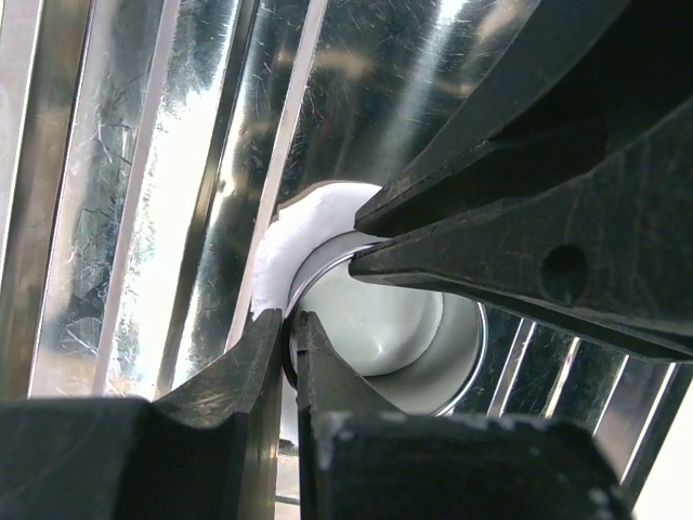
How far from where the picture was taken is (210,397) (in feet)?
0.253

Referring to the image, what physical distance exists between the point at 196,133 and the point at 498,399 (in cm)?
14.9

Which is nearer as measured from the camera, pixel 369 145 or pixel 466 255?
pixel 466 255

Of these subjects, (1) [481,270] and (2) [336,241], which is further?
(2) [336,241]

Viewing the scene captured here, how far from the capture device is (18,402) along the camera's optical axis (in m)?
0.032

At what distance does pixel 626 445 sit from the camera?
0.663 ft

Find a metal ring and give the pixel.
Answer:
(318, 273)

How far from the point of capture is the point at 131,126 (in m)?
0.141

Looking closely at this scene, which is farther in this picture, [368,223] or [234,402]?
[368,223]

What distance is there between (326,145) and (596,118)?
0.306ft

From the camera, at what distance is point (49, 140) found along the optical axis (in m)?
0.138

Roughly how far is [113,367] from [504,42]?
0.170m

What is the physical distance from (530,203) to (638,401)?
0.171 m

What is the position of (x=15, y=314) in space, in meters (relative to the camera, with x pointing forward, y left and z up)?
(0.145, 0.109, -0.018)

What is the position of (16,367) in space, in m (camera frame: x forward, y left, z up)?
(0.149, 0.112, -0.037)

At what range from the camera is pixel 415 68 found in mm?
155

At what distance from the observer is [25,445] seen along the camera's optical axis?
0.030 m

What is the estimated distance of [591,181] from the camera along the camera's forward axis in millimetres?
58
